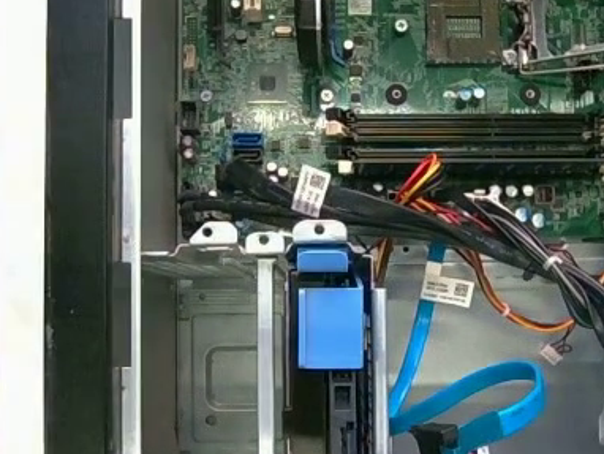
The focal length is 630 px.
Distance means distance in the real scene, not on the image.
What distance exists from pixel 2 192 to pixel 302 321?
0.825ft

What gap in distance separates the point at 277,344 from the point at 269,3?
0.227 m

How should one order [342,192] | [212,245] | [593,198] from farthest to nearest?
[593,198] → [342,192] → [212,245]

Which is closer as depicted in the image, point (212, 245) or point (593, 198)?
point (212, 245)

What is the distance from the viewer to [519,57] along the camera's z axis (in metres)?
0.353

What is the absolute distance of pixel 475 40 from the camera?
14.07 inches

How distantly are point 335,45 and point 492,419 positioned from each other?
0.751 feet

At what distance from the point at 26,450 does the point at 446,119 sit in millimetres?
302

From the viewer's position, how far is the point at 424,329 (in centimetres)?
29.8

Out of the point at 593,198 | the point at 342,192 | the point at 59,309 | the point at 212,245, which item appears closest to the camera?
the point at 59,309

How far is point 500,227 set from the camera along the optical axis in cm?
28.8

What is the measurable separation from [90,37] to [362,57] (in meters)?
0.193

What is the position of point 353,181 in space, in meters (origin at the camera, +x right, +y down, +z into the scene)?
(0.028, -0.024, 0.345)

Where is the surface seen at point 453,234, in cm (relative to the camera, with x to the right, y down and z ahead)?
(6.8, 0.4, 28.1)

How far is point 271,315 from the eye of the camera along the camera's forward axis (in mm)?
205

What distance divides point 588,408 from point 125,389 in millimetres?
274

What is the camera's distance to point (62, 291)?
0.616ft

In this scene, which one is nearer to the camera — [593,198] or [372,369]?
[372,369]

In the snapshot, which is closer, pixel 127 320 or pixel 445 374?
pixel 127 320

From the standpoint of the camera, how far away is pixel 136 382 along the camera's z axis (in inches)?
7.47

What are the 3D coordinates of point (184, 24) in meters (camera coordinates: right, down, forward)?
(-0.065, -0.112, 0.364)

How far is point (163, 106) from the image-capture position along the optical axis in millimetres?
316

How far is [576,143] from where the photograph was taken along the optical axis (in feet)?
1.113
